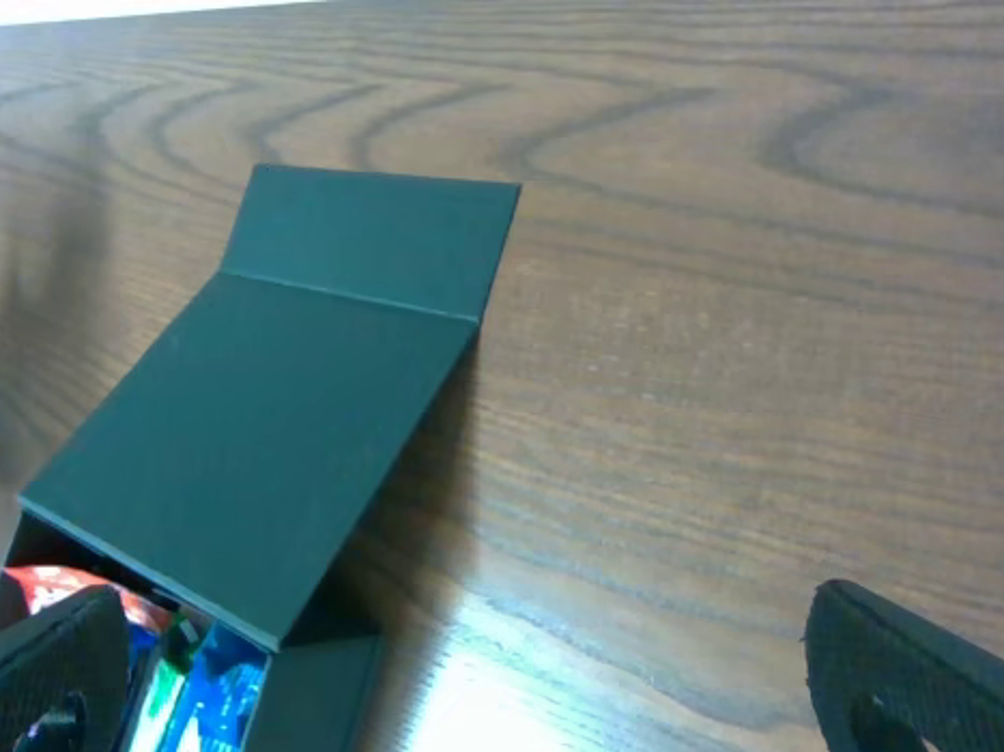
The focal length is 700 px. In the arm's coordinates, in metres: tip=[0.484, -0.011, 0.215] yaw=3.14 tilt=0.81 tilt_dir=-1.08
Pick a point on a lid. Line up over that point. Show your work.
Lid: pixel (213, 480)
Going straight down, the gripper lands at: (700, 596)
Error right in the image ≈ -0.220 m
Error up in the image ≈ 0.053 m
Image right, in the arm's axes = (cos(yaw), sin(yaw)) = (cos(3.14), sin(3.14)) = (-1.000, 0.002)
Image up, in the arm's axes = (-sin(yaw), cos(yaw)) = (-0.002, -1.000)
Move = error right × image right + error up × image up = -0.220 × (-1.000, 0.002) + 0.053 × (-0.002, -1.000) = (0.220, -0.053) m
Target = tip + move = (0.484, -0.011) + (0.220, -0.053) = (0.704, -0.064) m
Distance to move = √(0.220² + (-0.053)²) = 0.226 m
Lined up to begin with (within 0.02 m)? 0.226 ≥ 0.02, so no
